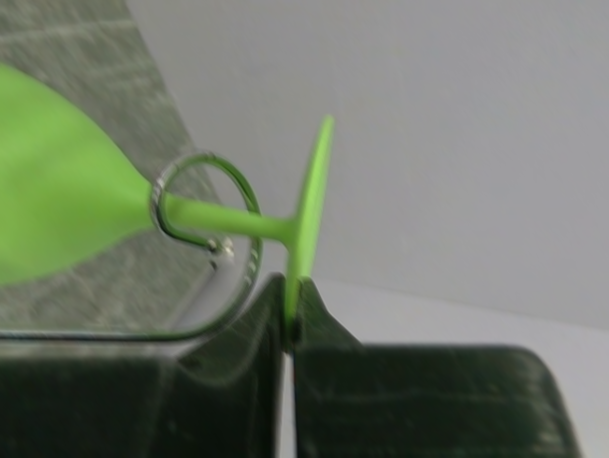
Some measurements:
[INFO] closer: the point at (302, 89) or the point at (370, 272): point at (302, 89)
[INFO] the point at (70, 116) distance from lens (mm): 145
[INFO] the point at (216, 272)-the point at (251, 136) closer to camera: point at (251, 136)
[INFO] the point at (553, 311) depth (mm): 483
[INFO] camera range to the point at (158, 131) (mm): 525
